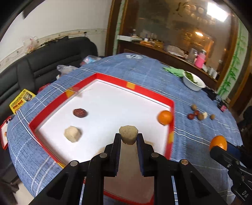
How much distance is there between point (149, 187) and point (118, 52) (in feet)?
4.440

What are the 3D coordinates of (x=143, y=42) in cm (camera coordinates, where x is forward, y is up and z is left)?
(80.9, 71.5, -17.9)

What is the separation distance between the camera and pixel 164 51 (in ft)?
2.477

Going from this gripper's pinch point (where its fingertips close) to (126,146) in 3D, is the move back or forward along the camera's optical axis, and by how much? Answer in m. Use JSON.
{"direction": "forward", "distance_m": 0.035}

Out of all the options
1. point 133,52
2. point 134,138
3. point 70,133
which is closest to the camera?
point 134,138

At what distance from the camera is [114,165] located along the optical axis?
69mm

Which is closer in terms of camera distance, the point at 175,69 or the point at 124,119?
the point at 124,119

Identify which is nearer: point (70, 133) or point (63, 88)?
point (70, 133)

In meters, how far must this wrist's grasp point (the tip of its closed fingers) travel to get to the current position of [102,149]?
0.056

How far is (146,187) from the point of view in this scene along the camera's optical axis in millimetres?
118

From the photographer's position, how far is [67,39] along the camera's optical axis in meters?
0.752

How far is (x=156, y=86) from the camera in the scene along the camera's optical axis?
0.348m

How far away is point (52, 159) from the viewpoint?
0.116 meters

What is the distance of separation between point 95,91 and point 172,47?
1.025m

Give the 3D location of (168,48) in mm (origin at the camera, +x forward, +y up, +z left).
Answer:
(814, 688, -455)

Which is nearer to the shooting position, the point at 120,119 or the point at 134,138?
the point at 134,138

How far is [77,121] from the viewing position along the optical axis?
18.3cm

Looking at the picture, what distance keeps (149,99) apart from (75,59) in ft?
3.606

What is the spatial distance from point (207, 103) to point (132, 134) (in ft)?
1.460

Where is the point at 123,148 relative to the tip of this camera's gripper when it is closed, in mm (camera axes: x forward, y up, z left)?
(33, -29, 6)

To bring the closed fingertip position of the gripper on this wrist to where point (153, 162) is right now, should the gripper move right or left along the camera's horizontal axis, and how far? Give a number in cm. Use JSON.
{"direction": "right", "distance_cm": 2.3}

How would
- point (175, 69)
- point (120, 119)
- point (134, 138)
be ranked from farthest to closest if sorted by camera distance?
point (175, 69), point (120, 119), point (134, 138)

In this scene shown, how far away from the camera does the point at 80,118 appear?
190 mm

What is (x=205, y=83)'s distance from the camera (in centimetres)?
63.9

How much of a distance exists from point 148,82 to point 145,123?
0.202 m

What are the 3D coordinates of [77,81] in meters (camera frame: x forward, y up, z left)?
(0.286, 0.103, 0.167)

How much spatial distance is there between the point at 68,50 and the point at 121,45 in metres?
0.654
